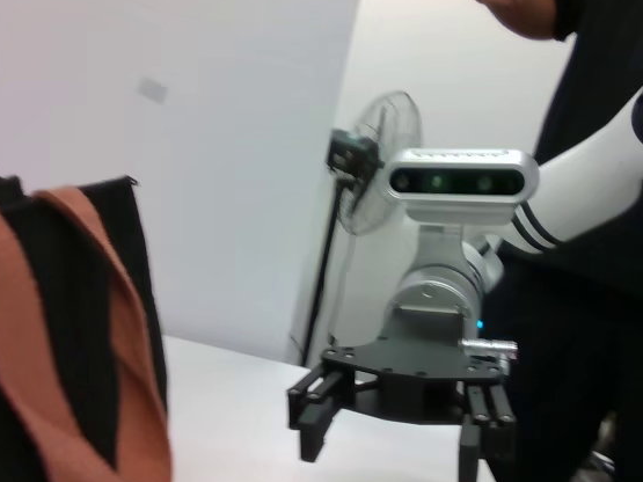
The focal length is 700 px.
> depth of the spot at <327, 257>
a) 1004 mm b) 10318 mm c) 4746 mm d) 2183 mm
d) 2183 mm
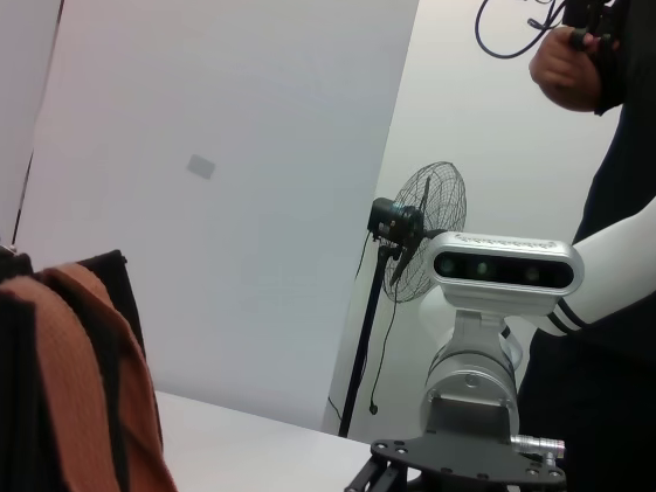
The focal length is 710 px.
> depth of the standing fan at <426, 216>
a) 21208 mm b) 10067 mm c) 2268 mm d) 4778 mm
c) 2268 mm
